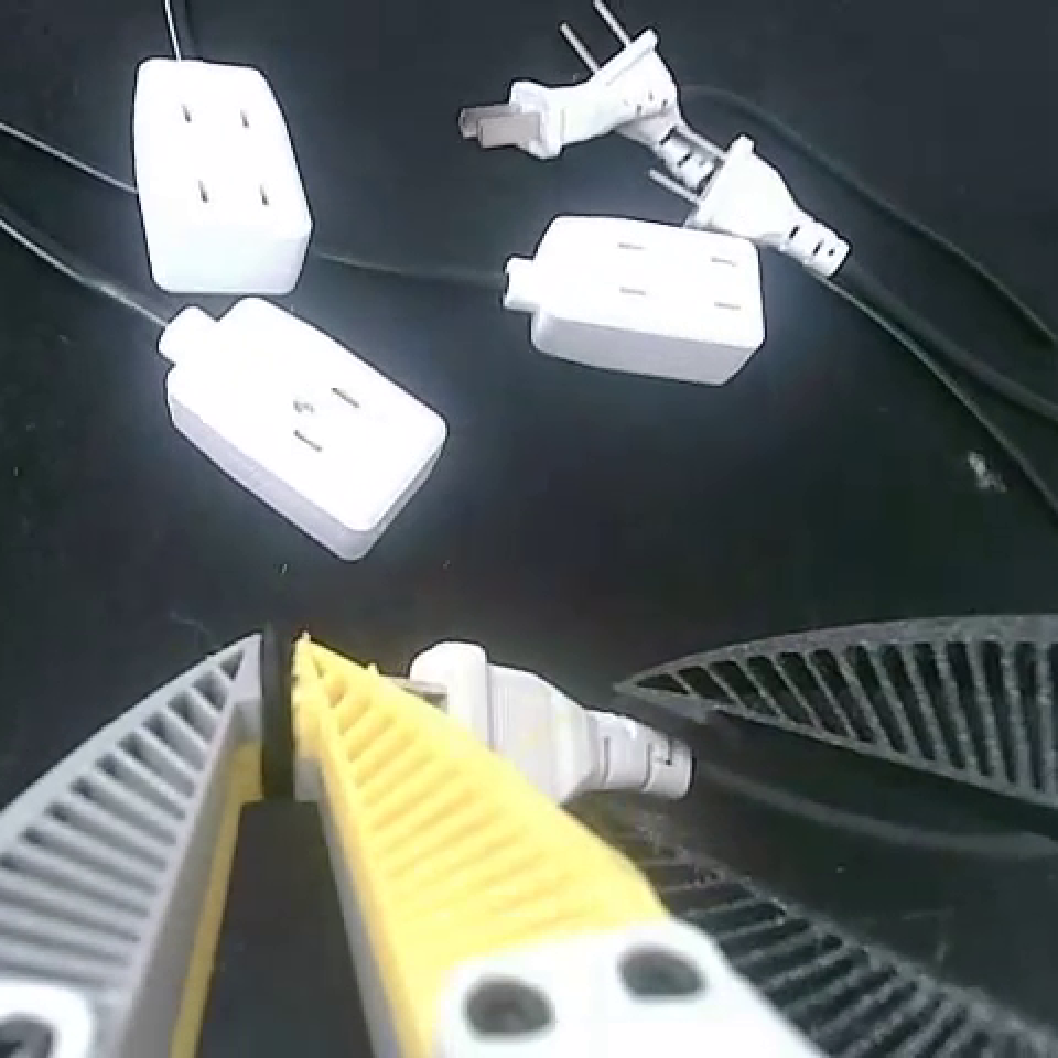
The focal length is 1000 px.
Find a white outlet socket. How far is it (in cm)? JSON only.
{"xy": [309, 426], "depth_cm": 18.3}
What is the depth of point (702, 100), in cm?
26.4
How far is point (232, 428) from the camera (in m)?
0.182
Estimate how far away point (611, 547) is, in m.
0.211
